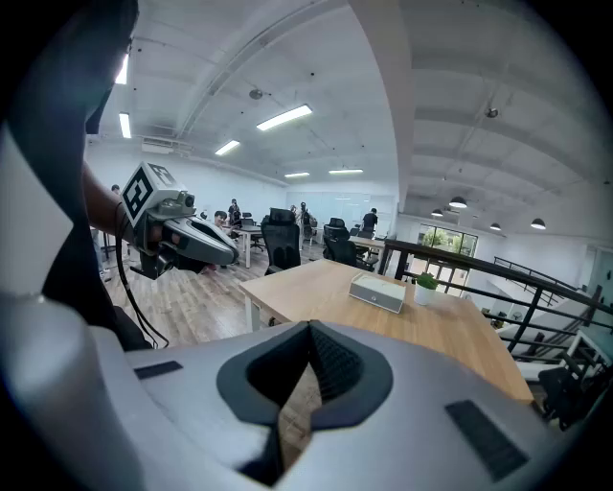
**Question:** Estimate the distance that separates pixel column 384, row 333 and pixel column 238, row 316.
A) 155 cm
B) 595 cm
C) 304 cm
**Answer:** A

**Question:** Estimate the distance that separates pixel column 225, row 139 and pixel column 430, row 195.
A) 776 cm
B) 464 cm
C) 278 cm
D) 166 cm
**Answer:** A

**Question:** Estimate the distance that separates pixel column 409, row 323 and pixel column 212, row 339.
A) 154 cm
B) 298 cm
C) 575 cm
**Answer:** A

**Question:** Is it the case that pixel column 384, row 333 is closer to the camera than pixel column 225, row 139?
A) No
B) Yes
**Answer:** B

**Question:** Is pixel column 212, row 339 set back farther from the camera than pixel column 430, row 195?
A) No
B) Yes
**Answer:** A

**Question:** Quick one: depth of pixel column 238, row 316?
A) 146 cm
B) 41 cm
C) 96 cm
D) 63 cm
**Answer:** A

